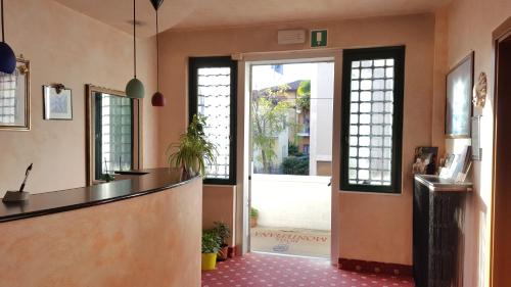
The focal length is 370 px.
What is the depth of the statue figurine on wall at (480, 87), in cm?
267.4
